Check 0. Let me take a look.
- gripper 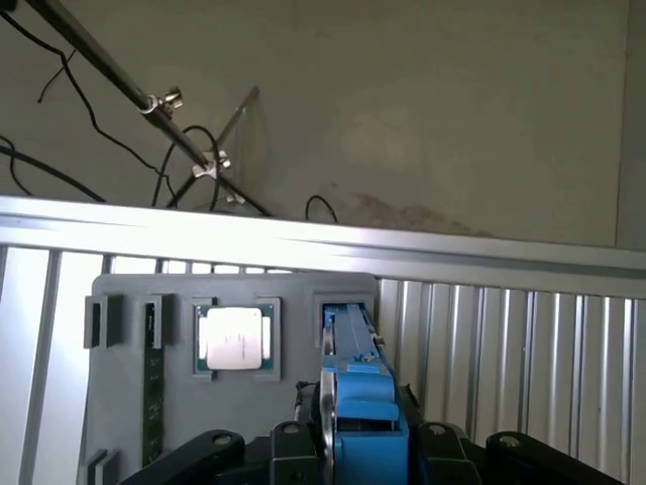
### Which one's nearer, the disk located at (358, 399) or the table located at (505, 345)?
The disk is closer.

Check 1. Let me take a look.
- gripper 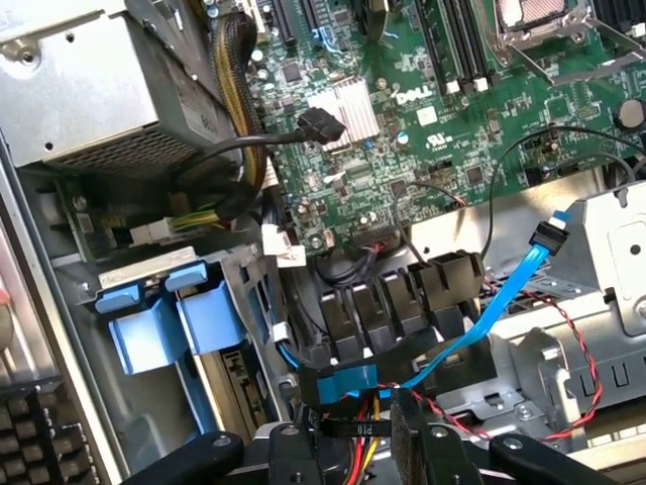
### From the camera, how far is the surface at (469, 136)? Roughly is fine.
About 301 millimeters from the camera.

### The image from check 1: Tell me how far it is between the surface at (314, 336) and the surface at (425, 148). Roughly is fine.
163 millimeters or so.

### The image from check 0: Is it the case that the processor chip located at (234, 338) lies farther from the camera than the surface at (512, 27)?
no

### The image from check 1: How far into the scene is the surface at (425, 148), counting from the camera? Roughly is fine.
Its depth is about 302 millimeters.

